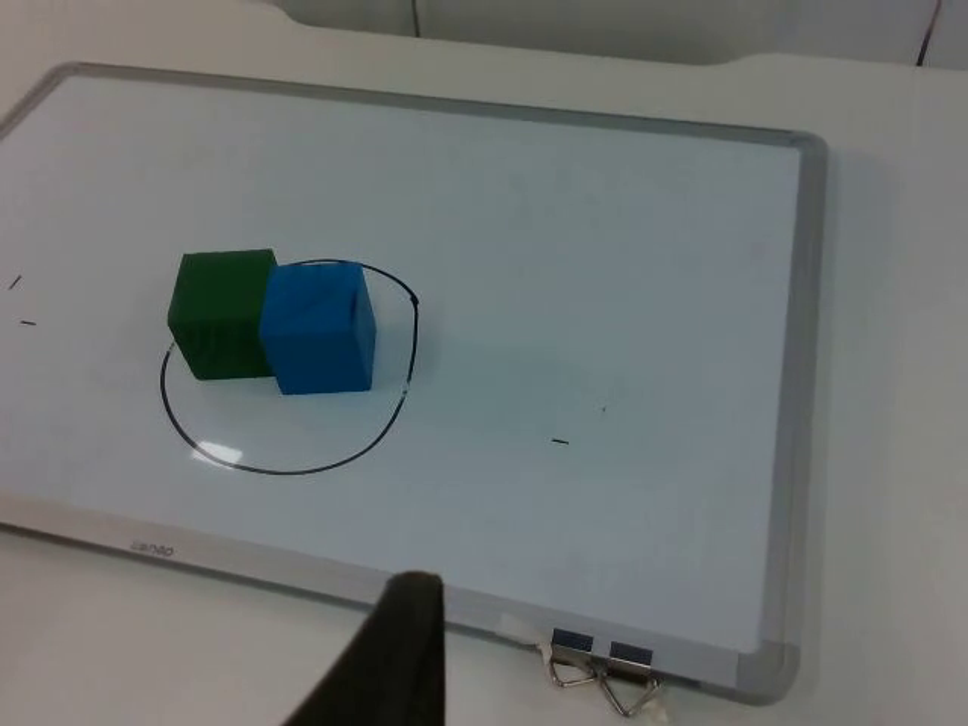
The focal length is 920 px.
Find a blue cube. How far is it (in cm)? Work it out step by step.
Pixel: (318, 325)
Opposite edges: (315, 265), (320, 392)
Apparent size = sqrt((320 - 315)**2 + (392 - 265)**2) = 127 px
True size ~ 6.6 cm
Depth = focal length * true size / apparent size = 920 * 6.6 / 127 = 47.8 cm
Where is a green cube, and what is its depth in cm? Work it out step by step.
Pixel: (220, 286)
Opposite edges: (221, 253), (221, 378)
Apparent size = 378 - 253 = 125 px
True size ~ 6.6 cm
Depth = focal length * true size / apparent size = 920 * 6.6 / 125 = 48.6 cm
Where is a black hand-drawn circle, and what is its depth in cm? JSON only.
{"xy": [415, 303], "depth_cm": 53.0}
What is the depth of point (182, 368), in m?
0.509
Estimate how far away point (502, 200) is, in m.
0.586
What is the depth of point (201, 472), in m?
0.462
